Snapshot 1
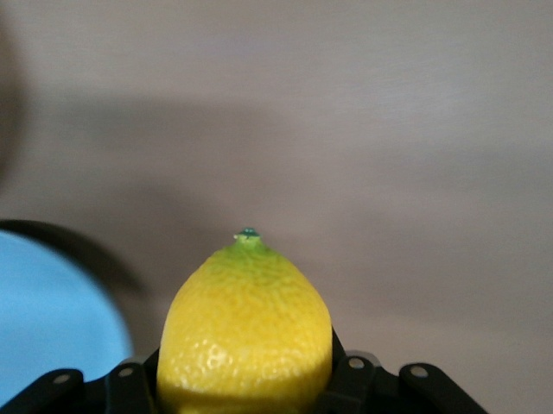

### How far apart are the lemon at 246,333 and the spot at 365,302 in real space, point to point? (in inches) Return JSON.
{"value_in": 7.5}

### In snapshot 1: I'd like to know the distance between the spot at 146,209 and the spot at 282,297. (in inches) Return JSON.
{"value_in": 6.6}

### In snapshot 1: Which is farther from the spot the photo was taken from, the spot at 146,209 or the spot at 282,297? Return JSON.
{"value": "spot at 146,209"}

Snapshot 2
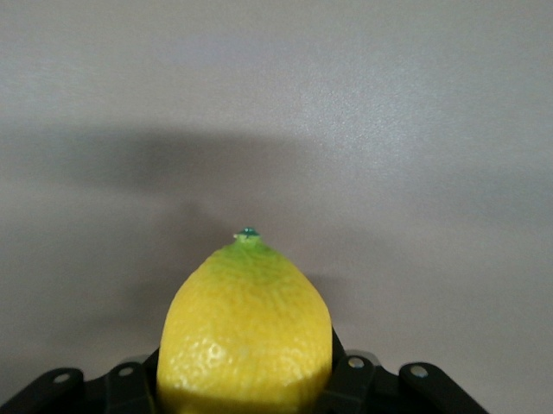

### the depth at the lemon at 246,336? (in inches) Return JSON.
{"value_in": 3.8}

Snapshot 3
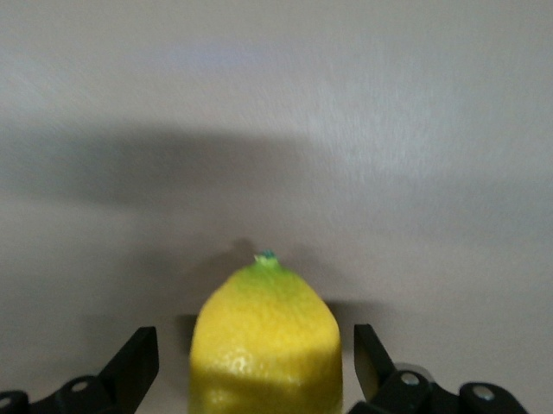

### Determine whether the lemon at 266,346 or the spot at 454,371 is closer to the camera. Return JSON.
{"value": "lemon at 266,346"}

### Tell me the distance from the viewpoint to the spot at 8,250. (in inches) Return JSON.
{"value_in": 5.8}

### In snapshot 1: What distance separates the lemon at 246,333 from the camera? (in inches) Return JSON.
{"value_in": 3.7}

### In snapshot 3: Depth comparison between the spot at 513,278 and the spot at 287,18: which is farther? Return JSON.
{"value": "spot at 513,278"}

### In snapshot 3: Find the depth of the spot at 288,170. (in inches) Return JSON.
{"value_in": 5.6}

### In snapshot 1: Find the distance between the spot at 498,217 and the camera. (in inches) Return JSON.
{"value_in": 9.7}

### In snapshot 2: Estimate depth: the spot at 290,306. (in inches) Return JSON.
{"value_in": 4.1}

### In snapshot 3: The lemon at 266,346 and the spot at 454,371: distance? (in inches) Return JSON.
{"value_in": 4.4}

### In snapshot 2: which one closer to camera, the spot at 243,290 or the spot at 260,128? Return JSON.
{"value": "spot at 243,290"}

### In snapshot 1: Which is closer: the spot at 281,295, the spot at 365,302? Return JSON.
{"value": "spot at 281,295"}

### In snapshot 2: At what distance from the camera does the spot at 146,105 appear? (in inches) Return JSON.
{"value_in": 6.8}

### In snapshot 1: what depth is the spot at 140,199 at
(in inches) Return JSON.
{"value_in": 9.3}

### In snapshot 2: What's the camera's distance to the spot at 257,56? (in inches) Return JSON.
{"value_in": 6.6}

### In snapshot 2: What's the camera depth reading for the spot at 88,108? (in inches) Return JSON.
{"value_in": 6.8}

